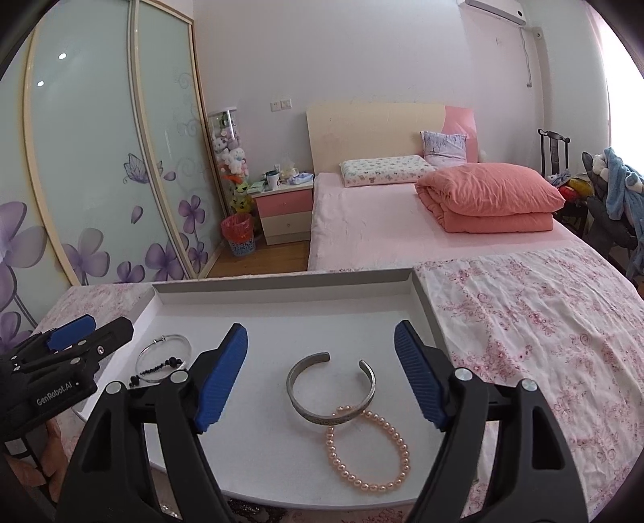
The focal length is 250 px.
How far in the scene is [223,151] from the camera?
1.76 metres

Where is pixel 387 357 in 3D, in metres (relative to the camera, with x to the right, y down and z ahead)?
(0.055, 0.082, 0.195)

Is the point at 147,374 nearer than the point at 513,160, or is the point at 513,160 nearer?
the point at 147,374

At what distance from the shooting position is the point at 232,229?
1.83m

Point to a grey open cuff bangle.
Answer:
(292,392)

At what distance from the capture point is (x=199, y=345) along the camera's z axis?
0.23 meters

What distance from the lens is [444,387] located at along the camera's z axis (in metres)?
0.07

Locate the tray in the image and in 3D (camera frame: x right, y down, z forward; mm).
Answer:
(281, 306), at (-43, 49, 265)

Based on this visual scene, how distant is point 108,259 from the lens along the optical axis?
2.844ft

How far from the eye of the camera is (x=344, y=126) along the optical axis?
1.79m

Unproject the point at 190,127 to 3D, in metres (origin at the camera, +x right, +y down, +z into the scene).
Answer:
(-1.047, -1.070, 1.573)

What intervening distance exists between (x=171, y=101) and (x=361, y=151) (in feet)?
5.13

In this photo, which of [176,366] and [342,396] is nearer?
[342,396]

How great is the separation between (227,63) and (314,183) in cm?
138.1

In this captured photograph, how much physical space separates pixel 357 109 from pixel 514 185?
139.0 centimetres

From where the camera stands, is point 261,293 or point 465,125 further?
point 465,125

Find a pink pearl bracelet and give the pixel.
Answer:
(397,436)

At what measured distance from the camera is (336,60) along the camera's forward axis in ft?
5.07

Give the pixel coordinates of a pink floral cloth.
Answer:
[523, 322]

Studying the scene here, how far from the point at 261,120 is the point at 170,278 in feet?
4.77

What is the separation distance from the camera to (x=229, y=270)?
1.79 metres
